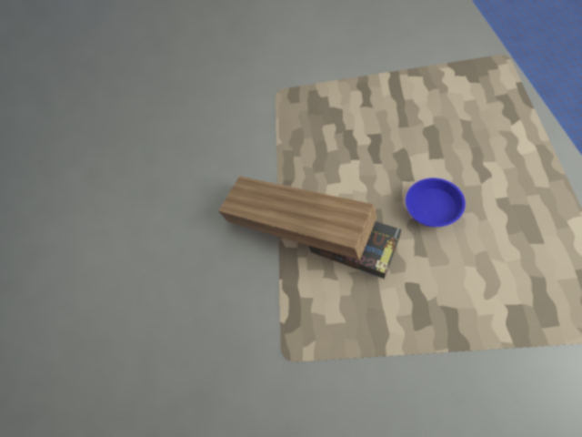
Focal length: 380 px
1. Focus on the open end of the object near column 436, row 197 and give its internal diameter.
58mm.
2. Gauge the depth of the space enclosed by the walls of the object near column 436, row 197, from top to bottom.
11mm.
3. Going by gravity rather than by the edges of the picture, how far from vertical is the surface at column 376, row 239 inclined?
90°.
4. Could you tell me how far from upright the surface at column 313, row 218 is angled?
80°.
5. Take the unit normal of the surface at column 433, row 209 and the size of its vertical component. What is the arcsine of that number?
90°.
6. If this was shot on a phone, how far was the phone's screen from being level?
30°.
